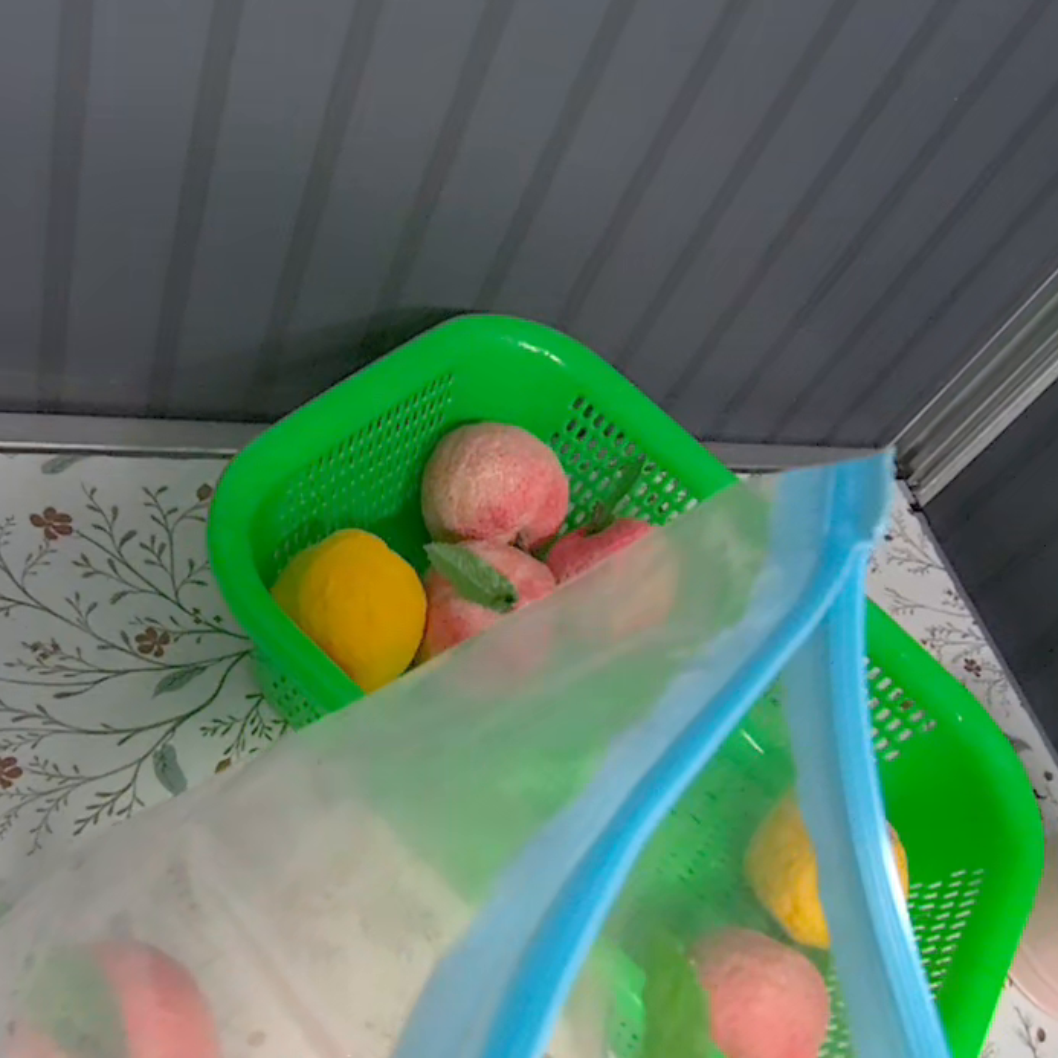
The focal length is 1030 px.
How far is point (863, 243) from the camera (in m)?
0.61
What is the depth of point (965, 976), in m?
0.43
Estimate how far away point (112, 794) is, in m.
0.44
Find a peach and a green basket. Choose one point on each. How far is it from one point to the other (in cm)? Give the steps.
Peach: pixel (496, 490), depth ≈ 50.0 cm
Green basket: pixel (324, 472), depth ≈ 46.0 cm
Offset across the image ≈ 8.0 cm
Depth offset = 50.0 - 46.0 = 4.0 cm
Total distance = √(offset across the image² + depth offset²) = √(8.0² + 4.0²) = 8.9 cm
